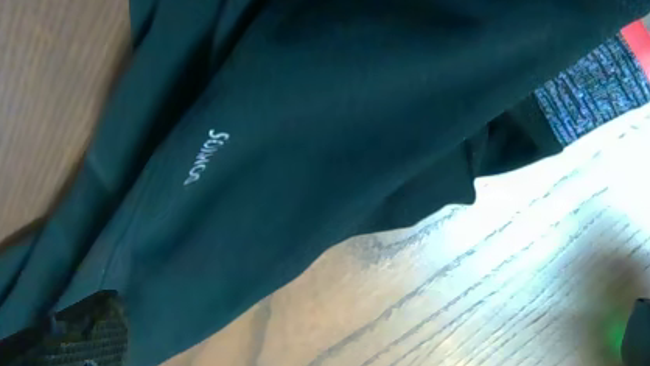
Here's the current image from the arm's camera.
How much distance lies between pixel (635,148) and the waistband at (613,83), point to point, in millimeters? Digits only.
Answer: 54
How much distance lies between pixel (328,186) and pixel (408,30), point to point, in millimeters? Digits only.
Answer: 75
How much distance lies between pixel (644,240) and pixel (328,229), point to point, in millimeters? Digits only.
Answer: 147
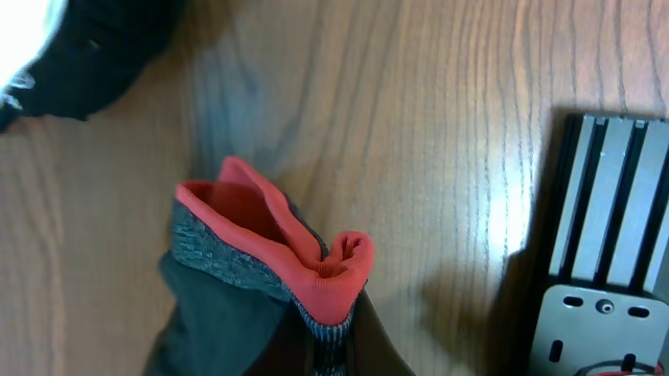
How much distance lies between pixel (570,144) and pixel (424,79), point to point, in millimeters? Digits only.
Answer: 98
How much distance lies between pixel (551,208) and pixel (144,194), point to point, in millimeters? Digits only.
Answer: 305
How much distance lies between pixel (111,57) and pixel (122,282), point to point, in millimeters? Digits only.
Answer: 193
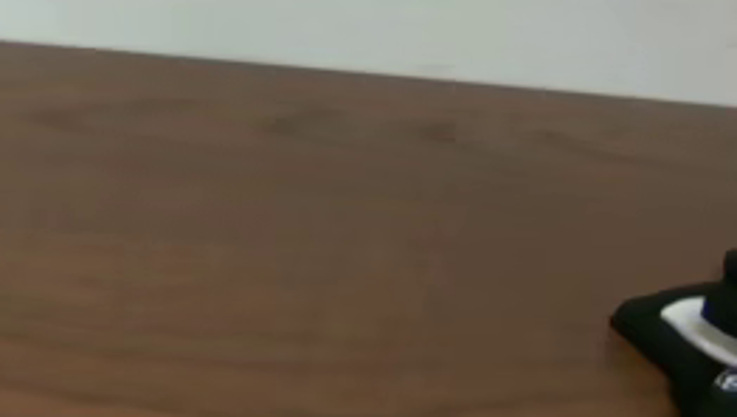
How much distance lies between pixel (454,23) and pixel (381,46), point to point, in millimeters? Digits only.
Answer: 50
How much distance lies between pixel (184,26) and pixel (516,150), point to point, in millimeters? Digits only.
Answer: 232
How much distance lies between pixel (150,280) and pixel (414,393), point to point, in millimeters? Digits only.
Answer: 127
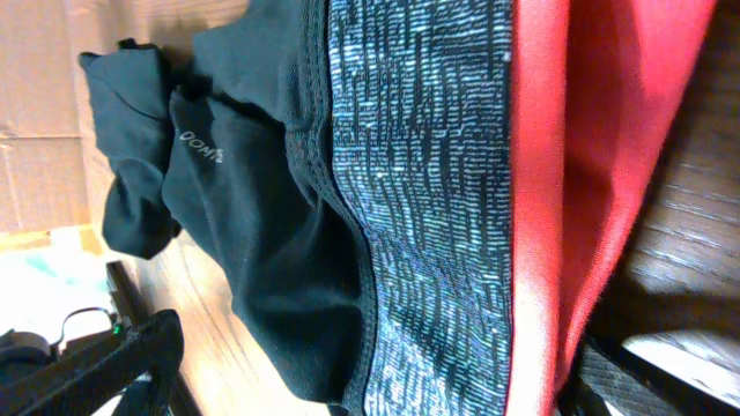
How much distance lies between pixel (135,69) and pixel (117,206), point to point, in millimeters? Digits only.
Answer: 95
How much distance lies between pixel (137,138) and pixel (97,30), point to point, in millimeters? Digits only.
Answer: 393
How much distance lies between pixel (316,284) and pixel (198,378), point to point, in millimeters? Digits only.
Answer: 282
